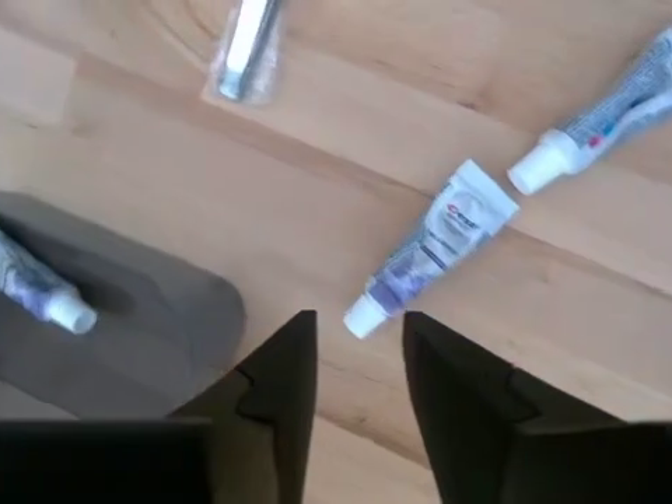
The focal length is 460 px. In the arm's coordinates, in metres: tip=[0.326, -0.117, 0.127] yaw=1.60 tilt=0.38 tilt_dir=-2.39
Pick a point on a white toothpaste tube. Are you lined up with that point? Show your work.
White toothpaste tube: pixel (433, 245)
Where the gripper would land: (403, 281)
Offset right in the image ≈ 0.013 m
Offset up in the image ≈ 0.017 m
Image right, in the arm's axes = (cos(yaw), sin(yaw)) = (cos(1.60), sin(1.60)) = (-0.029, 1.000)
Image up, in the arm's axes = (-sin(yaw), cos(yaw)) = (-1.000, -0.029)
Move = offset right · image right + offset up · image up = 0.013 · (-0.029, 1.000) + 0.017 · (-1.000, -0.029) = (-0.017, 0.013) m
New position = tip + move = (0.326, -0.117) + (-0.017, 0.013) = (0.309, -0.104) m
Length of the move = √((-0.017)² + 0.013²) = 0.021 m
Lined up (within 0.02 m)? 0.021 ≥ 0.02, so no
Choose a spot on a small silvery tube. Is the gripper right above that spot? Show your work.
Small silvery tube: pixel (248, 41)
Where the gripper would land: (403, 281)
Offset right in the image ≈ -0.079 m
Offset up in the image ≈ 0.121 m
Image right, in the arm's axes = (cos(yaw), sin(yaw)) = (cos(1.60), sin(1.60)) = (-0.029, 1.000)
Image up, in the arm's axes = (-sin(yaw), cos(yaw)) = (-1.000, -0.029)
Move = offset right · image right + offset up · image up = -0.079 · (-0.029, 1.000) + 0.121 · (-1.000, -0.029) = (-0.119, -0.083) m
New position = tip + move = (0.326, -0.117) + (-0.119, -0.083) = (0.207, -0.200) m
Length of the move = √((-0.119)² + (-0.083)²) = 0.145 m
Lined up (within 0.02 m)? 0.145 ≥ 0.02, so no
